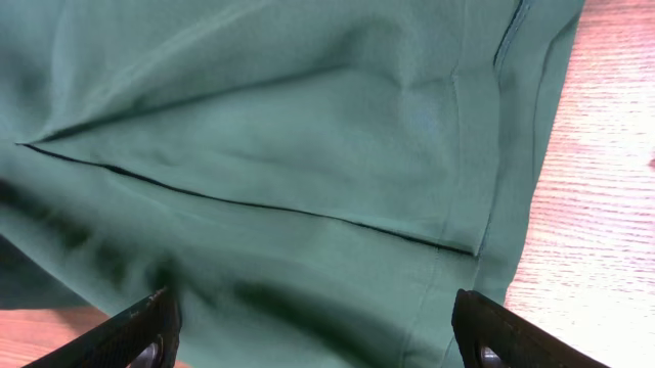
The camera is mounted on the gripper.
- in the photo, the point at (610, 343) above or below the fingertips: below
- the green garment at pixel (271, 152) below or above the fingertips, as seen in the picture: above
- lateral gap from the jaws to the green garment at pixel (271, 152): 3.1cm left
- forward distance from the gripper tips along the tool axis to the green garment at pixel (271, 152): 10.8cm
